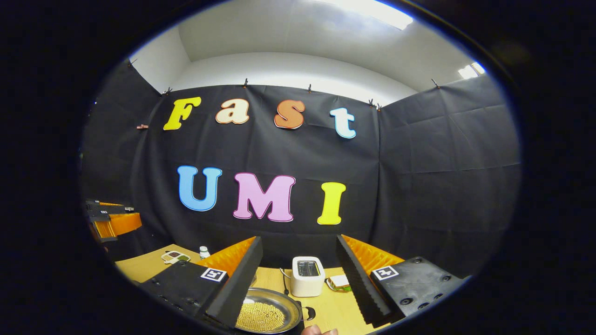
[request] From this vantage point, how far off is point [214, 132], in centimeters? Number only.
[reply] 90.1
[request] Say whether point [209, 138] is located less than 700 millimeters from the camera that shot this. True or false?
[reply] false
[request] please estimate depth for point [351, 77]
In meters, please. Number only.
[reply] 1.328
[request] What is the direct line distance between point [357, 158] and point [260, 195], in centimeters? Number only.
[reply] 72.5
